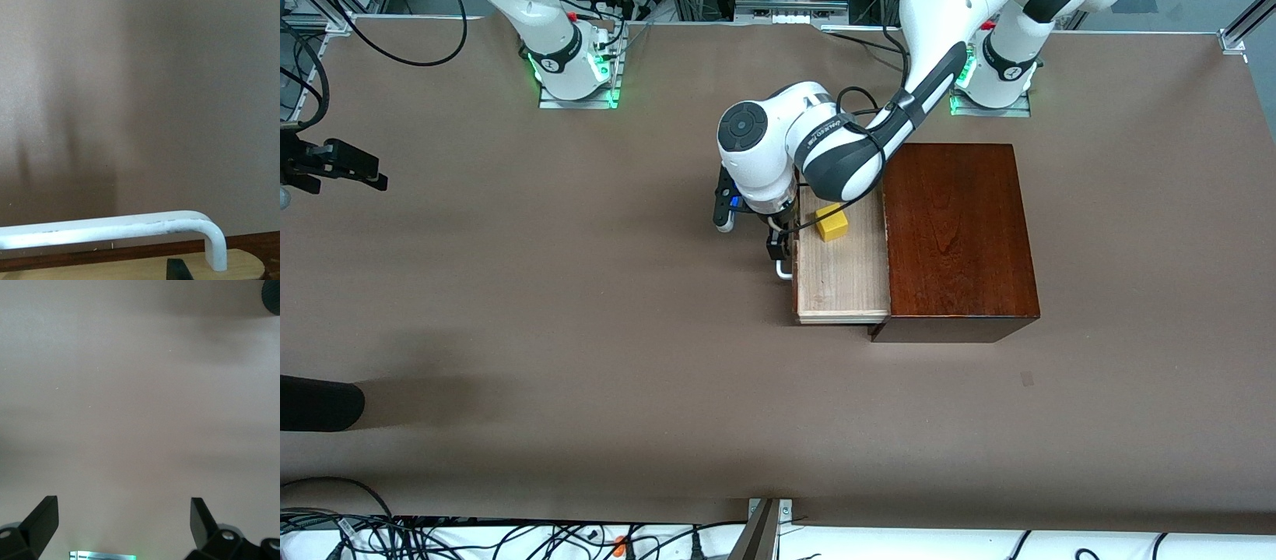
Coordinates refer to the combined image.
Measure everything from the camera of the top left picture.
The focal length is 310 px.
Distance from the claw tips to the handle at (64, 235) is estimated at 23 millimetres.
